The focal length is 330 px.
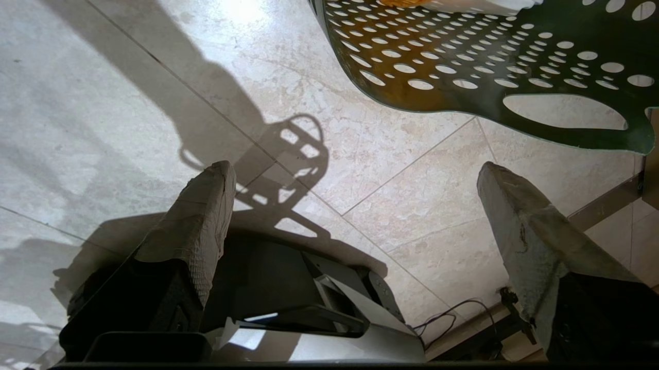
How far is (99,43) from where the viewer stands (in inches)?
16.13

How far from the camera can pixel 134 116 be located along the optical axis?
47.8 centimetres

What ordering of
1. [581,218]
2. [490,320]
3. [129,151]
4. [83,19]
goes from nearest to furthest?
1. [83,19]
2. [129,151]
3. [581,218]
4. [490,320]

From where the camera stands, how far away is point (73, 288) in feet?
2.234

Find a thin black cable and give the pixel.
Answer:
(452, 313)

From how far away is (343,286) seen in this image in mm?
731

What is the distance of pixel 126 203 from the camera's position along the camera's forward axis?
0.580m

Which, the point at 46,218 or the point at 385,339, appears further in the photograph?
the point at 385,339

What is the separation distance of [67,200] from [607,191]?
1412 millimetres

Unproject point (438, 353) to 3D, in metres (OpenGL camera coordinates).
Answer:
(0.483, -0.723, -1.450)

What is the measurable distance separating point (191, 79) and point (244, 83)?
0.242ft

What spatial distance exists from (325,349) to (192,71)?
0.505 metres

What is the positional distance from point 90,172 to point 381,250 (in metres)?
0.667

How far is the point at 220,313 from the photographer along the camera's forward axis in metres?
0.532

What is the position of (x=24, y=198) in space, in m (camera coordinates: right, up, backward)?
(-0.475, -0.016, -0.519)

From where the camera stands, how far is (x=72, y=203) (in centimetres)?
54.8

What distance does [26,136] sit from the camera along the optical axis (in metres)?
0.455

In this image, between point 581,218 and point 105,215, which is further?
point 581,218
